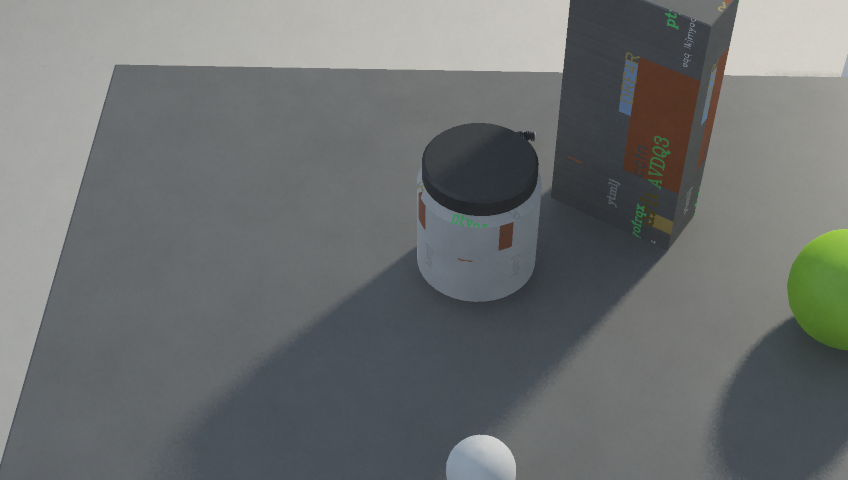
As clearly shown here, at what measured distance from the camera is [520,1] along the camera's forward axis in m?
2.175

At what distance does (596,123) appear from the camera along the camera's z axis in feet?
2.868

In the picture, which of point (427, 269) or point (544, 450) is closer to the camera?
point (544, 450)

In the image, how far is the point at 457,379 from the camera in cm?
83.6

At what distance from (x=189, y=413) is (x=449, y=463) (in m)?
0.168

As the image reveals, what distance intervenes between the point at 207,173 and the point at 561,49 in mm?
1212

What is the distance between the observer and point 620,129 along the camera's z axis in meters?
0.865

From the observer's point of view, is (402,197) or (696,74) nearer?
(696,74)

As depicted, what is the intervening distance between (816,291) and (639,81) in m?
0.166

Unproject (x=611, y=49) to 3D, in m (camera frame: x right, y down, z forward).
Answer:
(0.115, -0.117, 0.828)

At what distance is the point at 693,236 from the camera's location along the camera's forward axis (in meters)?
0.920

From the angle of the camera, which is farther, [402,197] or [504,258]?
[402,197]

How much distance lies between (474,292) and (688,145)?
0.535 feet

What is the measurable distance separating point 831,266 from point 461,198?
22.6 centimetres

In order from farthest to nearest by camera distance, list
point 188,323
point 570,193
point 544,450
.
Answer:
point 570,193 > point 188,323 > point 544,450

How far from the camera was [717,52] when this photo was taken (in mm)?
808

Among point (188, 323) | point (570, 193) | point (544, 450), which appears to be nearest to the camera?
point (544, 450)

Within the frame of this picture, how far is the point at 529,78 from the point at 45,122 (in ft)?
3.714

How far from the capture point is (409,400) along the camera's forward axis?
824 millimetres

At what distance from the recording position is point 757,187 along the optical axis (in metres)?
0.953

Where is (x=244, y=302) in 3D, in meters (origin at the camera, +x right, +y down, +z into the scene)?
(-0.117, 0.041, 0.879)

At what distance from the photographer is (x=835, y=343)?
32.53 inches

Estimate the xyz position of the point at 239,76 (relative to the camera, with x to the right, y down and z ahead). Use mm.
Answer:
(-141, -125, 1036)
